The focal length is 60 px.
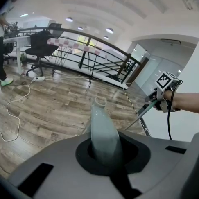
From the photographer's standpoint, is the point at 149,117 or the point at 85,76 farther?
the point at 85,76

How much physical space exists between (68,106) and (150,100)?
0.936 meters

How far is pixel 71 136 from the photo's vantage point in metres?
0.616

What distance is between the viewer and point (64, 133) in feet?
2.016

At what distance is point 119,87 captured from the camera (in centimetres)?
198.4

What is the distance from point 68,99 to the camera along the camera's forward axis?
0.960 meters

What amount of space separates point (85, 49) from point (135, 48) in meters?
4.228

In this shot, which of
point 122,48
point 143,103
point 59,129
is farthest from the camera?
point 122,48

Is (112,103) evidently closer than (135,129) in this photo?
No

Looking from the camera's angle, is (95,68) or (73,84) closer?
(73,84)

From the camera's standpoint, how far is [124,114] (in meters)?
1.141

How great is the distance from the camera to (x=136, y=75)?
5.768 ft

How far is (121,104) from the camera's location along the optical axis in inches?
52.90

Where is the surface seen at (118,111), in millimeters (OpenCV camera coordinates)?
(379, 233, 1164)

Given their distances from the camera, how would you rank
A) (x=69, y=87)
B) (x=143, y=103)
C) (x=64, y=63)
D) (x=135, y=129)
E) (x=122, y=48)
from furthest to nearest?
(x=122, y=48)
(x=143, y=103)
(x=64, y=63)
(x=69, y=87)
(x=135, y=129)

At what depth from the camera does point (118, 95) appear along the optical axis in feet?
5.275

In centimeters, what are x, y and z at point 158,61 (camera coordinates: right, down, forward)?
(352.7, -236.0, 238.7)

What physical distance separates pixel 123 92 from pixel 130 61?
39.98 inches

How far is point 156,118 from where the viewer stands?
2.662 ft

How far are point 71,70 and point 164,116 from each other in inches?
92.99

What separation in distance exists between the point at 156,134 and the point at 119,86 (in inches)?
65.02

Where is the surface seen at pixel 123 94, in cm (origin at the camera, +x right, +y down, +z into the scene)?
(74.3, -17.2, 179.2)

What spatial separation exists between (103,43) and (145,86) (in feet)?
11.410
